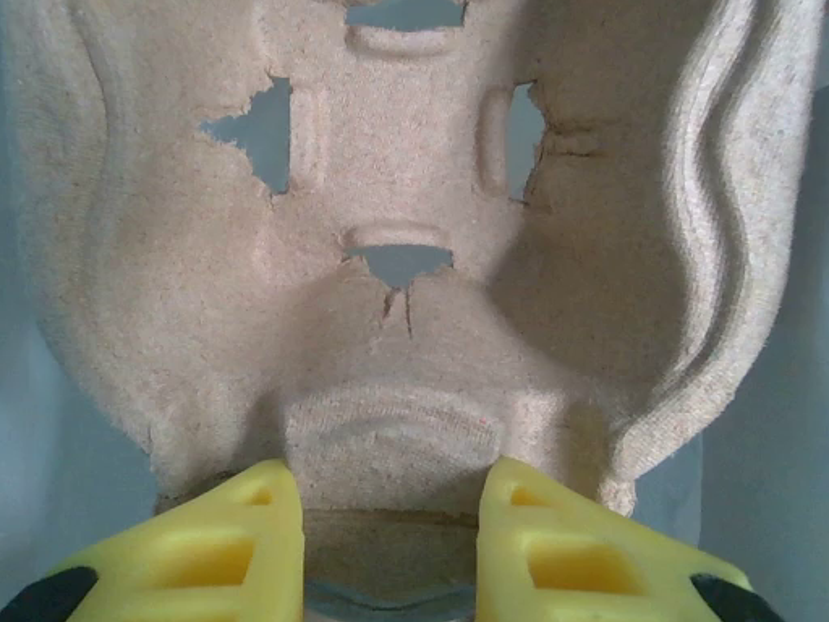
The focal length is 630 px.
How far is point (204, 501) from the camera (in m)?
0.08
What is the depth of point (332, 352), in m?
0.10
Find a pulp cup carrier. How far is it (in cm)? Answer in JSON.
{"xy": [399, 144], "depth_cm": 10.5}
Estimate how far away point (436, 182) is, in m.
0.11
